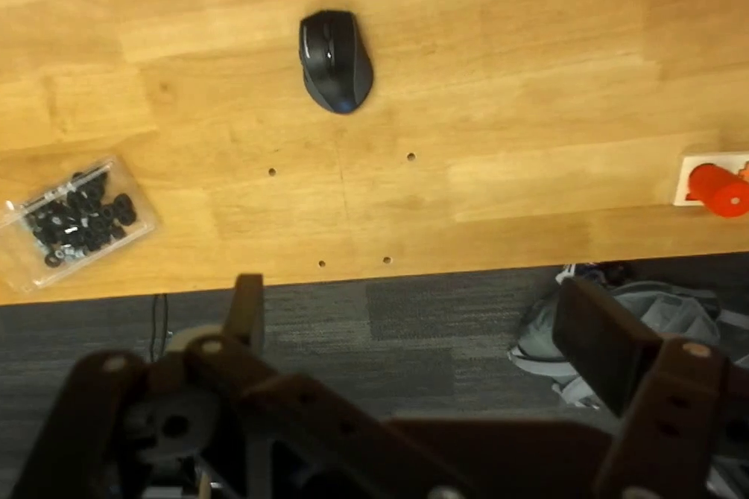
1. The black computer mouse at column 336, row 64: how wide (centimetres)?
Roughly 6.6 cm.
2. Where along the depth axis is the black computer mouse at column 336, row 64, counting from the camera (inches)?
Roughly 21.5 in.
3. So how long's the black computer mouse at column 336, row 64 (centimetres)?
Roughly 10.3 cm.
